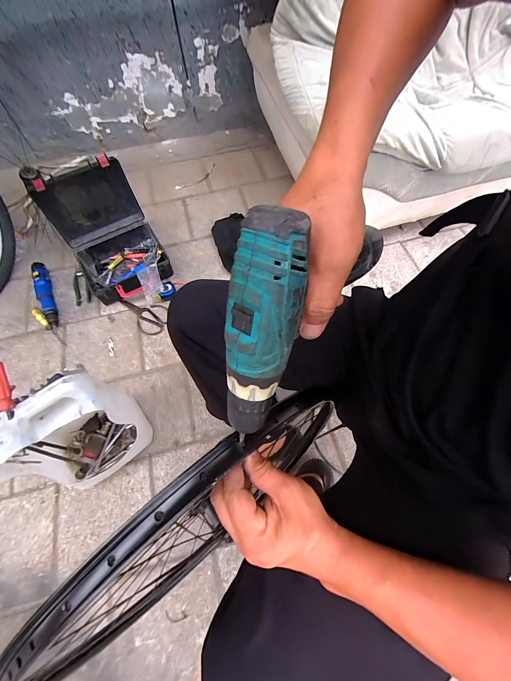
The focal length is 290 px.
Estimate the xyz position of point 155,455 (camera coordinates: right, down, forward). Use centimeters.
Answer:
(-27.5, 31.5, 78.7)

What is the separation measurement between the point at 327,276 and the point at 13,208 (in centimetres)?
141.9

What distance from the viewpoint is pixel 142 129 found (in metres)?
1.20

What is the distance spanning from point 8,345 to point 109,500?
2.008 feet

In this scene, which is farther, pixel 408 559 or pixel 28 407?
pixel 28 407

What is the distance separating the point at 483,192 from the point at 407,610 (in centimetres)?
123.1

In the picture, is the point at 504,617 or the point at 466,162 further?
the point at 466,162

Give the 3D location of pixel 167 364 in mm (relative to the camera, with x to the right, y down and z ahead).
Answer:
(-278, 77, 901)

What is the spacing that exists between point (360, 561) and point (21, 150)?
1.65 m

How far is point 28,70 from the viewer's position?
964 millimetres

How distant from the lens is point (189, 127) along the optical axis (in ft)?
4.04

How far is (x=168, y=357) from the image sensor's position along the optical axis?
91.1 cm

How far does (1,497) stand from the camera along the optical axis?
74.7 centimetres

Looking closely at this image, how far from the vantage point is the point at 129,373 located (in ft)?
2.94

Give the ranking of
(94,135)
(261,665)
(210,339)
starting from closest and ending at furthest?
(261,665) → (210,339) → (94,135)

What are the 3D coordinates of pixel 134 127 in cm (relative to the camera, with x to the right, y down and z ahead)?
(-49.8, -87.7, 117.8)

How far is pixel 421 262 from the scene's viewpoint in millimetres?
1046

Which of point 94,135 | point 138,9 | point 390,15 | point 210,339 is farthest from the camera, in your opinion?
point 94,135

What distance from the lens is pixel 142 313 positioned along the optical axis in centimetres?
96.7

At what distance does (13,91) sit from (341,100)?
4.559 feet

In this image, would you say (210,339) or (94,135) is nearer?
(210,339)

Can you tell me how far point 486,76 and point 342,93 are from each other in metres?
1.10

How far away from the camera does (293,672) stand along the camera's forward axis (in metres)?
0.25
